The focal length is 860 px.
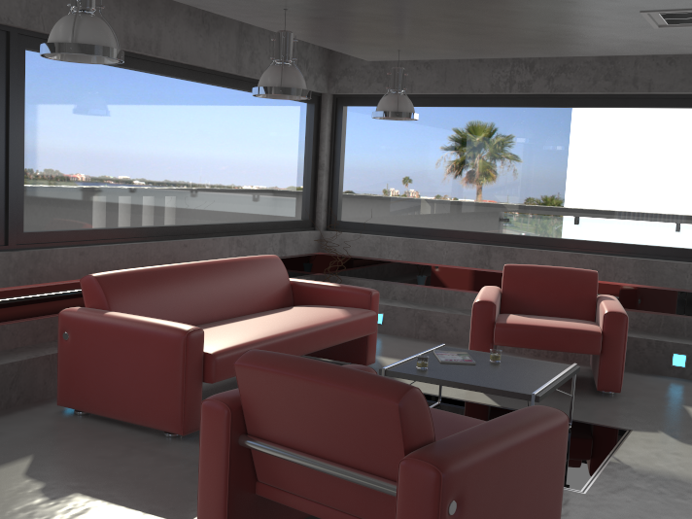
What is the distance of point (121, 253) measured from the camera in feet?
22.0

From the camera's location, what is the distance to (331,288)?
7.21m

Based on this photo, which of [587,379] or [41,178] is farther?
[587,379]

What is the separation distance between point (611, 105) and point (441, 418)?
5181mm

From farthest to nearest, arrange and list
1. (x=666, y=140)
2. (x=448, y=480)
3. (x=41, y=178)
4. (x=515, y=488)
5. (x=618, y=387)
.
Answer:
(x=666, y=140) > (x=618, y=387) > (x=41, y=178) > (x=515, y=488) > (x=448, y=480)

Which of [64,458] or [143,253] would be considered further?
[143,253]

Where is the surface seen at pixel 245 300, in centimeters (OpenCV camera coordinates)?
(-79, 32, 672)

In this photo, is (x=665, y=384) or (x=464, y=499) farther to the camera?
(x=665, y=384)

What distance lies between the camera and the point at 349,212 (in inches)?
377

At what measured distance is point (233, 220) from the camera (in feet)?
27.2

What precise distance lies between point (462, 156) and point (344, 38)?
103 inches

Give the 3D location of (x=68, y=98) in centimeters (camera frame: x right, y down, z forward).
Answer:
(-204, -118, 627)

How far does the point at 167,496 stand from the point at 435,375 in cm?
182

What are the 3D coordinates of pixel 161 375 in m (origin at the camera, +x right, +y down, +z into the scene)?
(-1.08, 0.68, 4.99)

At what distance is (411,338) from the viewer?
8642mm

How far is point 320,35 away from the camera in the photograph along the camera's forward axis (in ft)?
21.7

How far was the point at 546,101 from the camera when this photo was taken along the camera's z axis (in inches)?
332

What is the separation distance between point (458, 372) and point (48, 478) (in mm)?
2460

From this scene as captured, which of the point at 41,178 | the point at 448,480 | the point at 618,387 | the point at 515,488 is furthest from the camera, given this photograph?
the point at 618,387

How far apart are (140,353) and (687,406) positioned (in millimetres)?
4088

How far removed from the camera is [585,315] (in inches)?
291

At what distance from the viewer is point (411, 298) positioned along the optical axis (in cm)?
907

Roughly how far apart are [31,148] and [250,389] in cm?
346
